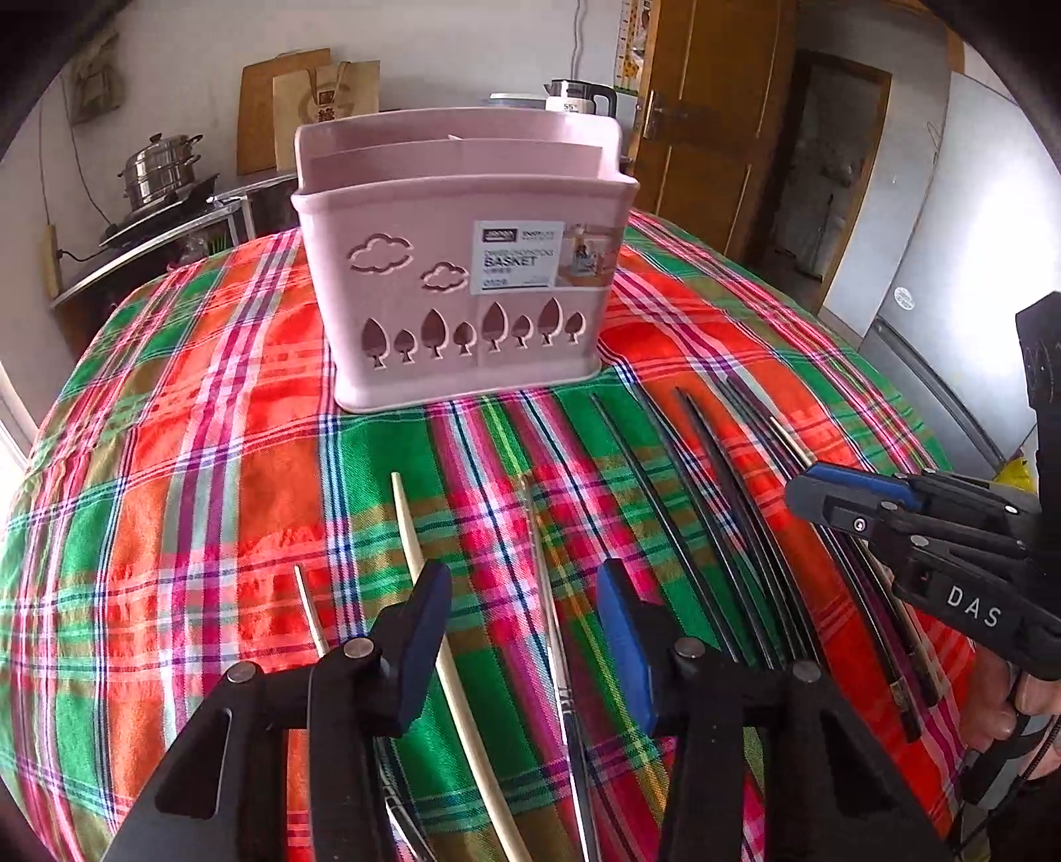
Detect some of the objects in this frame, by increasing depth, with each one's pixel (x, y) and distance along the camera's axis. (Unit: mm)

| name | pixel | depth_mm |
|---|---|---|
| silver metal chopstick | [573, 744] | 105 |
| black chopstick | [721, 626] | 133 |
| pink plastic basket | [452, 253] | 147 |
| black chopstick | [775, 572] | 148 |
| black chopstick | [669, 437] | 193 |

